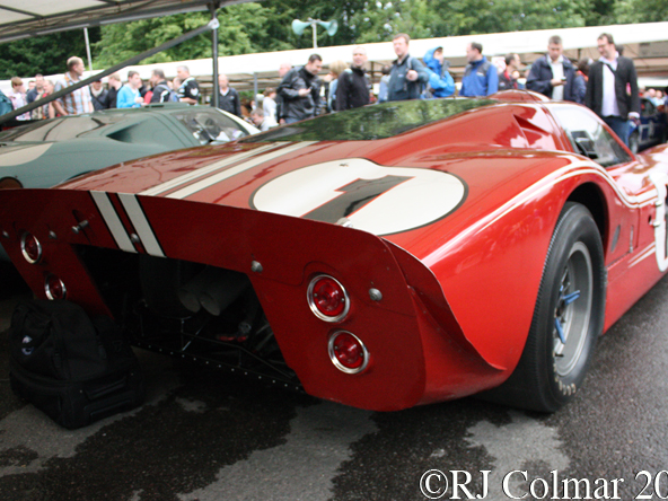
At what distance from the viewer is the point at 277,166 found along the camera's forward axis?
2198mm

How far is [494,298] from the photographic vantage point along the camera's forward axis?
1696 millimetres

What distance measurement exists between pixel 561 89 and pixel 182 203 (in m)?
6.62

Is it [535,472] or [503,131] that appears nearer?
[535,472]

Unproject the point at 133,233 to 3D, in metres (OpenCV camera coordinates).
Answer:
(-0.62, -0.05, 1.90)

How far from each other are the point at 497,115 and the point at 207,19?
3094 cm

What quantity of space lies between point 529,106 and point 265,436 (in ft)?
6.12

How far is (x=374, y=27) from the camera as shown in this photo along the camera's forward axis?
38.3 metres

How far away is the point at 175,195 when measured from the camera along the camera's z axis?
1912mm

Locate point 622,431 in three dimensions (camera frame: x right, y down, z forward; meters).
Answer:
(0.99, 0.62, 2.10)

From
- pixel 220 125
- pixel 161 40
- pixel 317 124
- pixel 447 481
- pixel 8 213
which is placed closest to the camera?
pixel 447 481

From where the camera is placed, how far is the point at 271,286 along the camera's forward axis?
5.52 ft

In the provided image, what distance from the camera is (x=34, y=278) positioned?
7.97 feet

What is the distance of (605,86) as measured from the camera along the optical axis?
6.35 m

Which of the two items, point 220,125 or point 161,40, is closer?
point 220,125

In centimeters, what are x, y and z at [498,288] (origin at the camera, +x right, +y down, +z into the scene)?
(46, 11, 171)

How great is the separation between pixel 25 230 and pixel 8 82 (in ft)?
61.5

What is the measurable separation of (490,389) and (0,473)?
160 centimetres

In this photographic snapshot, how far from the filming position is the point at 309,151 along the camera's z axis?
2.39m

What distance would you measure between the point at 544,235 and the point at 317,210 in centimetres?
73

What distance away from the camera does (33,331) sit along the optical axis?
217 centimetres

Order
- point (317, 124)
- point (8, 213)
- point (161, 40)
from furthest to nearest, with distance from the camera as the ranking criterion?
point (161, 40)
point (317, 124)
point (8, 213)

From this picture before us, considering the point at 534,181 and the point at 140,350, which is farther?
the point at 140,350
